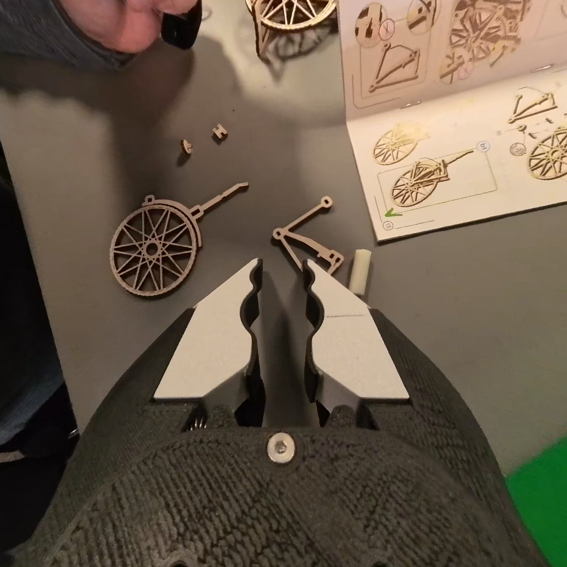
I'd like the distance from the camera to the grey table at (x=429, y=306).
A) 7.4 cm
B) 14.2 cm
B)
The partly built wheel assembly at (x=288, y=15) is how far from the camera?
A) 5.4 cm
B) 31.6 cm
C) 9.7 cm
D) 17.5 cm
D)
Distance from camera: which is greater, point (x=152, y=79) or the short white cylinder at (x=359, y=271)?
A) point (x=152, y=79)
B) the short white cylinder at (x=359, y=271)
A)
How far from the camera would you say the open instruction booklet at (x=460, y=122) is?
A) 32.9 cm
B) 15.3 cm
B)
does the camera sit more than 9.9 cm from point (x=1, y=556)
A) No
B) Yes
B)
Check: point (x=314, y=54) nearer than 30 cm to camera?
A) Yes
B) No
A)
